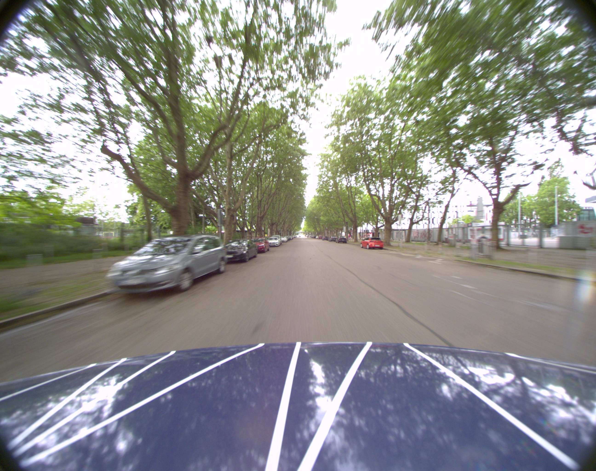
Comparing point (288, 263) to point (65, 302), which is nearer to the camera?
point (65, 302)

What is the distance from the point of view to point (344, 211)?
156ft

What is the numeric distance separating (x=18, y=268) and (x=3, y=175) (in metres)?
13.8

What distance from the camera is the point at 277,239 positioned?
3365 cm

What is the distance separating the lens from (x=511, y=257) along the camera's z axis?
15.0m

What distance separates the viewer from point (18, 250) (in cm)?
1257

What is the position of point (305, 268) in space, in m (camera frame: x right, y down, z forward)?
(0.33, 1.52, 10.58)

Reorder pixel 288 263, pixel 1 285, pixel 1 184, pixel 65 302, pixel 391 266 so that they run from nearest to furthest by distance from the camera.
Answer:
pixel 65 302
pixel 1 285
pixel 391 266
pixel 288 263
pixel 1 184

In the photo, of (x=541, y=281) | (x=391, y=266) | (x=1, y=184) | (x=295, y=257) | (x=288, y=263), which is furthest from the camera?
(x=1, y=184)

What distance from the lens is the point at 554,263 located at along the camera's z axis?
12.1 m

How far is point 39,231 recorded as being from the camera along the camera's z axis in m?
12.0

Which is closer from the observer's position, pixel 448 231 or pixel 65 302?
pixel 65 302

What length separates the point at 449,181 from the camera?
31.0 meters

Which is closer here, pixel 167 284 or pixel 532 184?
pixel 167 284

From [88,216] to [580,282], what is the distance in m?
65.3

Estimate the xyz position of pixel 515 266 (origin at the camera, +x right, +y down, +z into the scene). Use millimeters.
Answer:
(11425, 1499, 11064)

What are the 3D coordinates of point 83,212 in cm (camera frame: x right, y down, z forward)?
(-4271, -501, 4135)

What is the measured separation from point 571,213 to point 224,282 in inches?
3675

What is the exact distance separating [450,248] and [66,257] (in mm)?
32798

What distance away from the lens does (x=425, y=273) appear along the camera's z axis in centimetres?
934

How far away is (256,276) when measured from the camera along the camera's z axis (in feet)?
28.7

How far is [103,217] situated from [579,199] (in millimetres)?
123008

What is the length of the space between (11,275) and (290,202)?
60898mm
